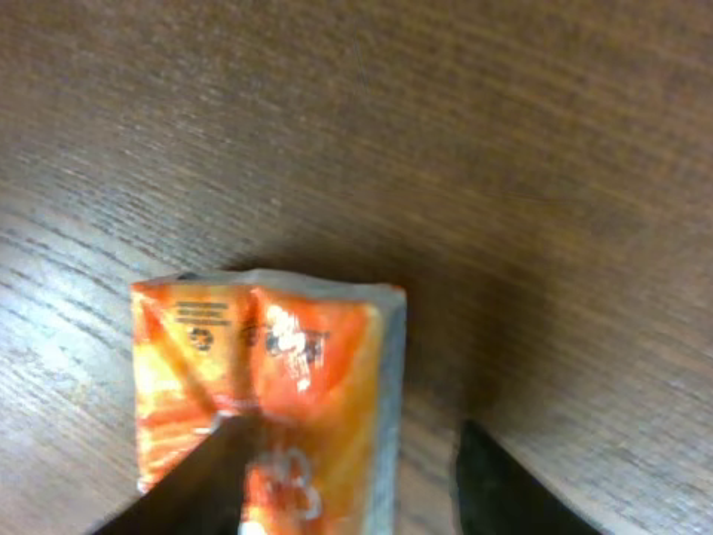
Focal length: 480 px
The gripper is lined up with the small orange carton located at (274, 357) once it moves 1.3 centimeters to the left and 2.1 centimeters up.
